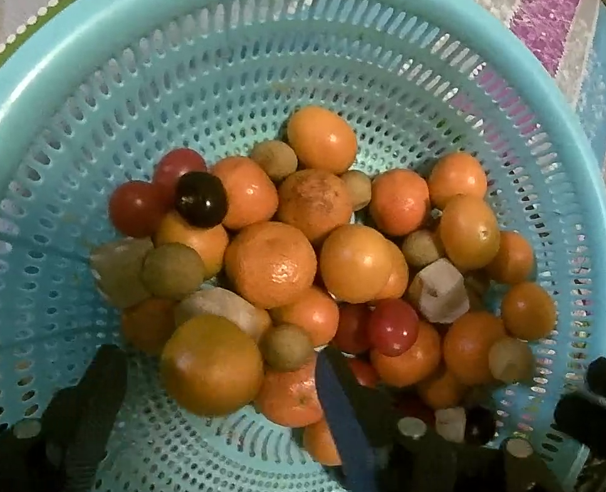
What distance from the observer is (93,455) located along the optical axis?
73 mm

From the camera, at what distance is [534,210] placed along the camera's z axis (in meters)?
0.218

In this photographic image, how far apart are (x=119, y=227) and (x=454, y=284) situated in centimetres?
17.5

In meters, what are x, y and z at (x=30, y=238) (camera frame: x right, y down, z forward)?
(-0.098, -0.003, 0.115)

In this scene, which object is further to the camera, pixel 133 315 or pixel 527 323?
pixel 527 323

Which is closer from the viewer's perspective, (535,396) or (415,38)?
(415,38)

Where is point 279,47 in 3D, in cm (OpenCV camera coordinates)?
(-0.7, -9.5, 16.7)

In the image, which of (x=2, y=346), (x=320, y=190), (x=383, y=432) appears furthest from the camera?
(x=320, y=190)

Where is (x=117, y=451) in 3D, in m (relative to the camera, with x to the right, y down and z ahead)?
(-0.093, 0.110, 0.165)

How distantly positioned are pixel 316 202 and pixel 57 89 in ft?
0.426

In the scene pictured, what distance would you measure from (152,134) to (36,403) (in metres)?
0.132

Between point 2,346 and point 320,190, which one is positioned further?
point 320,190

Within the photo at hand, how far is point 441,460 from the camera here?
2.68 inches

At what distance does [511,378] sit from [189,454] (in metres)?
0.188

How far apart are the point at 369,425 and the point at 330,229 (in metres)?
0.122

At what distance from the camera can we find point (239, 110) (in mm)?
192

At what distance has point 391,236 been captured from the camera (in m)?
0.232

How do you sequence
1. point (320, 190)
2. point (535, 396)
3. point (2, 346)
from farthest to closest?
1. point (535, 396)
2. point (320, 190)
3. point (2, 346)

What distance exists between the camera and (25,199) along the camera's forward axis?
0.105 meters

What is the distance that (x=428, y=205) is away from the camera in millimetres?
224

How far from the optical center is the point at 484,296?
24.0 centimetres

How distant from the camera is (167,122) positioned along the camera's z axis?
167mm

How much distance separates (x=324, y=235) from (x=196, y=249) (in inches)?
2.51
